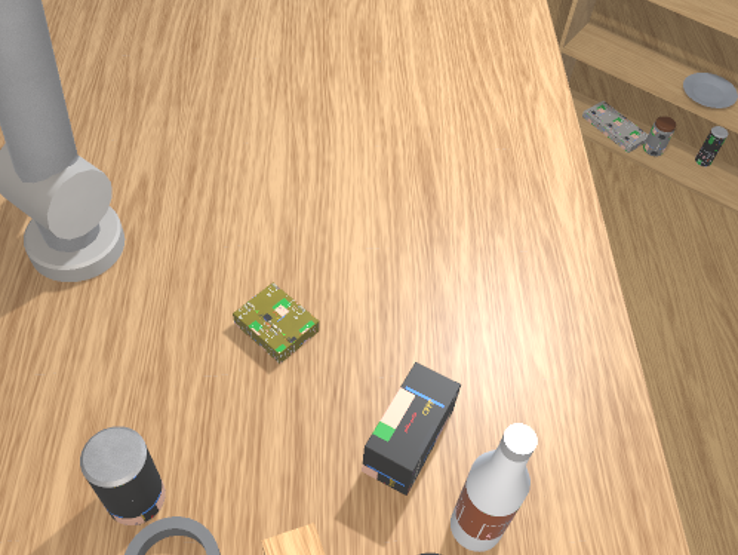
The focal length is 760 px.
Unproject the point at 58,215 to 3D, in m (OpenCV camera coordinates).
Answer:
(-0.380, -0.075, 0.924)

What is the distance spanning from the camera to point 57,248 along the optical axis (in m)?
1.009

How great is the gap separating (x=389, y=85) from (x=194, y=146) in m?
0.349

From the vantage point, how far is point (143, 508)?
80.3cm

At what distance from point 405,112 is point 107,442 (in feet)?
2.449

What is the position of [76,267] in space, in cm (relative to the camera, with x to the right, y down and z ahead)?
(-38.9, -1.3, 100.2)

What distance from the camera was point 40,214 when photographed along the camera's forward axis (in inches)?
36.07

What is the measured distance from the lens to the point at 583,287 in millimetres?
1067

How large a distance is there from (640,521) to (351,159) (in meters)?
0.662

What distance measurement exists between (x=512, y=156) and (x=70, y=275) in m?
0.687

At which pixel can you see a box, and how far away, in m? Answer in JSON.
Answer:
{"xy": [409, 428], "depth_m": 0.844}

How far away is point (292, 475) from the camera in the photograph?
34.57 inches

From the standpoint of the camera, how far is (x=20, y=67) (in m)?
0.797

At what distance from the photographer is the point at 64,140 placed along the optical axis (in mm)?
892

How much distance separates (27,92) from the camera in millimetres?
820
